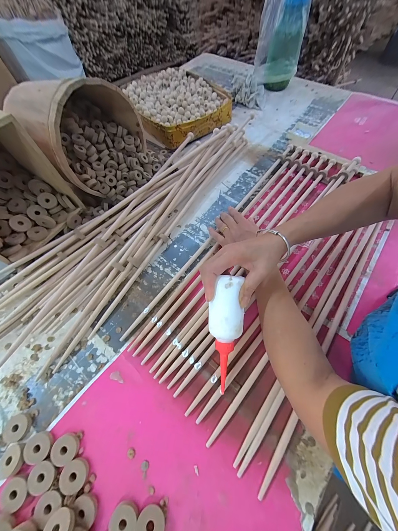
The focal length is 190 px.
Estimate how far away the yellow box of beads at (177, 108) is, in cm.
68.2
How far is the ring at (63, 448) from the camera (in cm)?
28.0
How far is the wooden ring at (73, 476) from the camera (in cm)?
26.5
